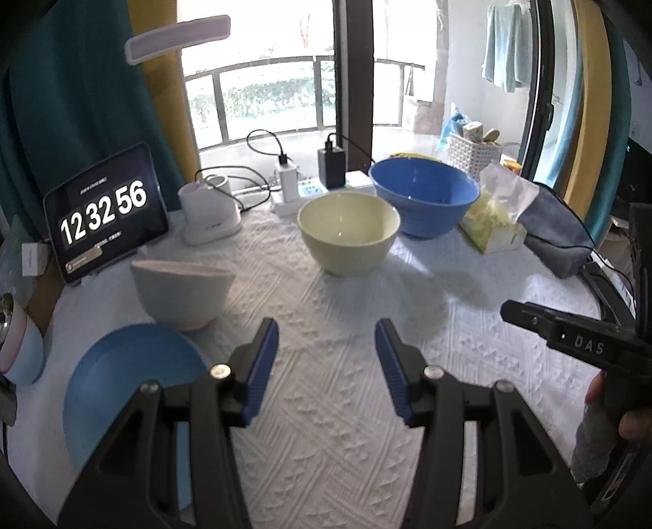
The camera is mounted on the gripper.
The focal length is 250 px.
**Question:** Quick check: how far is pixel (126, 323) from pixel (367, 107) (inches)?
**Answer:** approx. 23.8 inches

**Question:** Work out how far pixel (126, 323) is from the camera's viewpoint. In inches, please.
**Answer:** approx. 9.6 inches

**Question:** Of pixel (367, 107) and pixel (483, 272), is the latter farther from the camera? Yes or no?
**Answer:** no

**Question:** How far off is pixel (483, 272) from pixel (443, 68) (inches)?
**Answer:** approx. 87.6 inches

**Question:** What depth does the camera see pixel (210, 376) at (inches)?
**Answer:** approx. 2.9 inches

